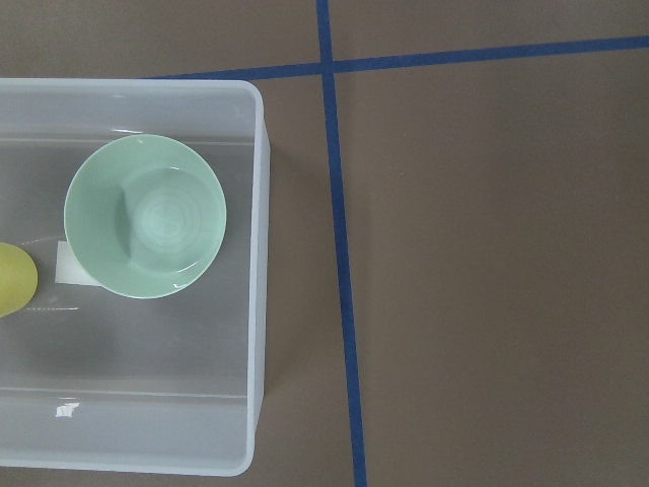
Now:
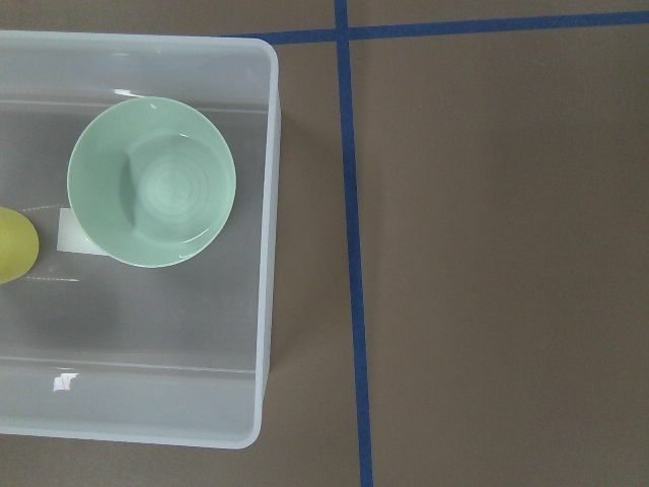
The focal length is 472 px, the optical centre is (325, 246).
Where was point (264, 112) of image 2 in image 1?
[252, 144]
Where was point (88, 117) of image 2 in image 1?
[84, 154]
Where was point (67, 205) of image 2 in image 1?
[64, 238]
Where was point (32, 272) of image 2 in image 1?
[32, 304]
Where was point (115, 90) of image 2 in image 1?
[109, 128]
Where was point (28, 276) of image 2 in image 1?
[28, 308]
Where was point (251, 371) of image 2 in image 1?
[245, 397]
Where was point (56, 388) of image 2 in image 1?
[58, 417]
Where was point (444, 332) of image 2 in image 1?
[434, 353]
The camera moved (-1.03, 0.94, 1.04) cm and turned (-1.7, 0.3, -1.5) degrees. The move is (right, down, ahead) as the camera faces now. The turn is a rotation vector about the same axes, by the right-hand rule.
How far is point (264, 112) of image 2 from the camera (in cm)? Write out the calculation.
In image 1: (252, 144)
Lens distortion: small
With the camera's turn undone = (252, 144) rotated by (1.7, -0.3, 1.5) degrees = (252, 127)
Shift in y = 127 - 112 = 15 px
Pixels from centre = 127 - 246 = -119 px
Depth = (focal length * move down - pixels from centre * move ahead) / shift = (472 * 0.94 - (-119) * 1.04) / 15 = (443.68 - (-123.76)) / 15 = 567.44 / 15 = 37.8 cm
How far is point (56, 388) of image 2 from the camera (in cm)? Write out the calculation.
In image 1: (58, 417)
Lens distortion: small
With the camera's turn undone = (58, 417) rotated by (1.7, -0.3, 1.5) degrees = (53, 395)
Shift in y = 395 - 388 = 7 px, too small to triangulate
Depth ≈ 34.7 cm
